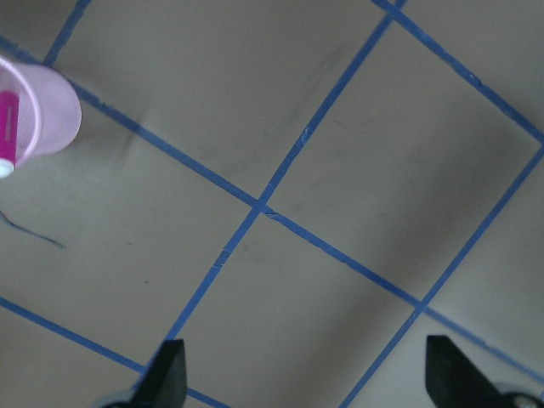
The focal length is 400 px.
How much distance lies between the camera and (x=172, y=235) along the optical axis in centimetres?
42.9

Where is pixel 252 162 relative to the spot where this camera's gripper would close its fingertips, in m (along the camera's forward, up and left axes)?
(0.258, 0.101, 0.035)

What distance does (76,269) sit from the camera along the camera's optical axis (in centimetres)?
42.8

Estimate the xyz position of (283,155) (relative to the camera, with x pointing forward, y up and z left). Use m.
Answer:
(0.420, 0.051, -0.010)

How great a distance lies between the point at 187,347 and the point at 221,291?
0.08 metres

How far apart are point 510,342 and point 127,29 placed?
0.58 meters

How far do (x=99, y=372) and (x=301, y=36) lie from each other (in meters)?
0.44

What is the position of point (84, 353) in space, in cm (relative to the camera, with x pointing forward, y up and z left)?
(45.4, -17.2, 21.8)

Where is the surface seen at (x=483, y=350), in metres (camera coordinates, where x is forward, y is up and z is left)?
(0.511, -0.190, -0.272)

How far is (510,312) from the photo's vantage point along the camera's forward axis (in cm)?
50.0

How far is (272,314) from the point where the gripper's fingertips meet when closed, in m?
0.32

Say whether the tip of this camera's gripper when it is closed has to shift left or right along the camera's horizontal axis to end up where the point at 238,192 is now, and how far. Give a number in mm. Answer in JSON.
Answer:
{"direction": "left", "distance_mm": 50}

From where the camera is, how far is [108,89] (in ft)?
1.26

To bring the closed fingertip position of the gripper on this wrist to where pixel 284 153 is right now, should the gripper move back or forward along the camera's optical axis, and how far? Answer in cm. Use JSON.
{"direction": "forward", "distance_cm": 25.9}

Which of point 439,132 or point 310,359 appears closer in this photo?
point 439,132

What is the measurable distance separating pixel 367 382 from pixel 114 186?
0.39m

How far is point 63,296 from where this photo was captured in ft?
1.42

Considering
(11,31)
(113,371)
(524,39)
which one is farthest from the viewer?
(113,371)

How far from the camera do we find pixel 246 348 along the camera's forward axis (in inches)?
18.65

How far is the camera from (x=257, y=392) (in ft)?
1.61

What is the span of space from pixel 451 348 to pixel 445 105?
353mm

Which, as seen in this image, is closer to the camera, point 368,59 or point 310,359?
point 368,59

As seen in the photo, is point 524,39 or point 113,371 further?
point 113,371

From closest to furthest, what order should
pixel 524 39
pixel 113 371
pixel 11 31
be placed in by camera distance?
pixel 11 31 < pixel 524 39 < pixel 113 371

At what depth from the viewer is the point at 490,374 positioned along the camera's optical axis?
52.1 cm

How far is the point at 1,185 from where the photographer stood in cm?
39.8

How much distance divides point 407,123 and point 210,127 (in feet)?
0.69
